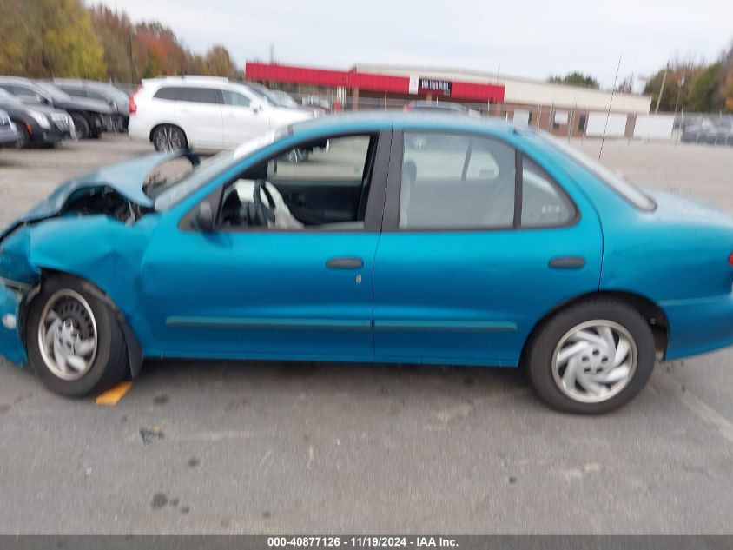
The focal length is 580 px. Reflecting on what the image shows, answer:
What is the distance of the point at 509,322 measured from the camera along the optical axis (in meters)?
3.05

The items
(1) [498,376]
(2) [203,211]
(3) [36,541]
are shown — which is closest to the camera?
(3) [36,541]

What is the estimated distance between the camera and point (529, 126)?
3.69 meters

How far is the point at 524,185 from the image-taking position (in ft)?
10.0

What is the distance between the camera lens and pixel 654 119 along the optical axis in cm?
3174

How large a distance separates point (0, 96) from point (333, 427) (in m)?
13.8

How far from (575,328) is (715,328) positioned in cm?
78

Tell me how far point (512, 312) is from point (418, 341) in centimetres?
52

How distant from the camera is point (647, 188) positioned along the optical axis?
396cm

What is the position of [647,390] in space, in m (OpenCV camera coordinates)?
(1.73, 0.71, 3.54)

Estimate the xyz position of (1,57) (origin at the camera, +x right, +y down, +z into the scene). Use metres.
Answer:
(-22.33, -13.28, 35.20)

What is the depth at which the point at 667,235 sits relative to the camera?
2.98 meters

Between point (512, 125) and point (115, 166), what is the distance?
2.56 meters

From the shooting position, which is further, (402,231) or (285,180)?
(285,180)

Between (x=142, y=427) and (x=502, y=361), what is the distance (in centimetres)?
195

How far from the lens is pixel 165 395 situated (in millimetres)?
3292

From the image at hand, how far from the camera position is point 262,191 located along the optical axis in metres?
3.75

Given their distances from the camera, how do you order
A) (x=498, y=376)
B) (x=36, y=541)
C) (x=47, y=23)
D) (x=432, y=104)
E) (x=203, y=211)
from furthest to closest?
(x=47, y=23) → (x=432, y=104) → (x=498, y=376) → (x=203, y=211) → (x=36, y=541)

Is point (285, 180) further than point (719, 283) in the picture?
Yes

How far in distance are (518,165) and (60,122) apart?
14.0 meters

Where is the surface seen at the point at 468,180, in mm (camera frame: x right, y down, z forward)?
(594, -551, 3349)

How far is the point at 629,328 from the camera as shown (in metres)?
3.07

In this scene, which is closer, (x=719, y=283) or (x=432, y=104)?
(x=719, y=283)
